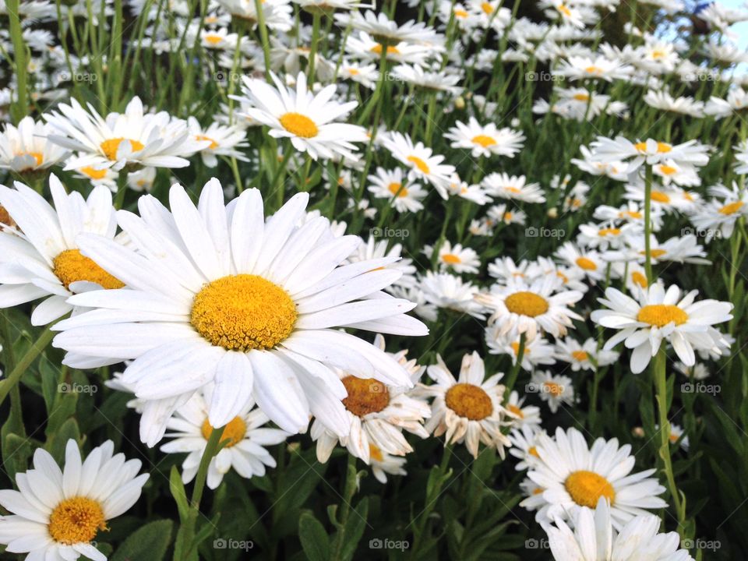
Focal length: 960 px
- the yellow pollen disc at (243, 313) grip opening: 2.4 cm.
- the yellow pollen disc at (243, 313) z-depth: 21.8 cm.
